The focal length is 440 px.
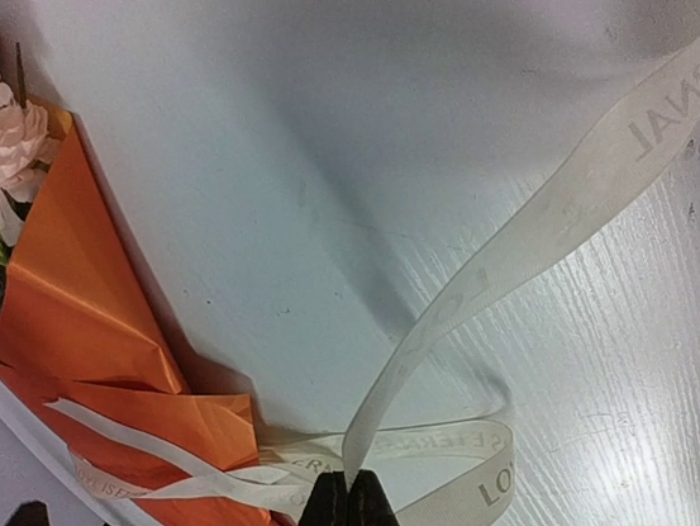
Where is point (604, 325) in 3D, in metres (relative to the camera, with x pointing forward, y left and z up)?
(0.135, -0.090, -0.022)

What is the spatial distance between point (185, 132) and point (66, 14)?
82mm

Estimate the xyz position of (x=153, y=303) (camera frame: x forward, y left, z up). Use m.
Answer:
(0.210, 0.101, -0.021)

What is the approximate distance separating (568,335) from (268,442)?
7.13 inches

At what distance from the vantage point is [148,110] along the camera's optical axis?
5.89 inches

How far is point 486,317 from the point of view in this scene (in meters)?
0.149

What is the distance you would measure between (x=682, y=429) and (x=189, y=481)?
0.274 m

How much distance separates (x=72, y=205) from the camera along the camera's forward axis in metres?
0.161

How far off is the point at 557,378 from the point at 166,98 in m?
0.183

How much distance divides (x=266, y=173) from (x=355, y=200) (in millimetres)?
33

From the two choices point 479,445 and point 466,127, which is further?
point 479,445

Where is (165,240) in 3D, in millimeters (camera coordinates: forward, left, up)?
(182, 82, 10)

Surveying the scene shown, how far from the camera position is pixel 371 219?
14.5 centimetres

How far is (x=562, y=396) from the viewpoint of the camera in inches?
6.15

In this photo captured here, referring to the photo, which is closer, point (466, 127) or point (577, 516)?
point (466, 127)

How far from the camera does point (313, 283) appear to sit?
0.167m

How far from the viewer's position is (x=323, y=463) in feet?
0.763

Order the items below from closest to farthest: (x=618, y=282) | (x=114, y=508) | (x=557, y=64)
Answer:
(x=557, y=64) < (x=618, y=282) < (x=114, y=508)

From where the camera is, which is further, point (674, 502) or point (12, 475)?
point (12, 475)

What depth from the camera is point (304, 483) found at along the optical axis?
0.787 ft

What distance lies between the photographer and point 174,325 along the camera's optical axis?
21.2 cm

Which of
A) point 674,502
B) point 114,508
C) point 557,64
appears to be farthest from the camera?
point 114,508

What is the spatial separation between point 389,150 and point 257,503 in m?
0.232
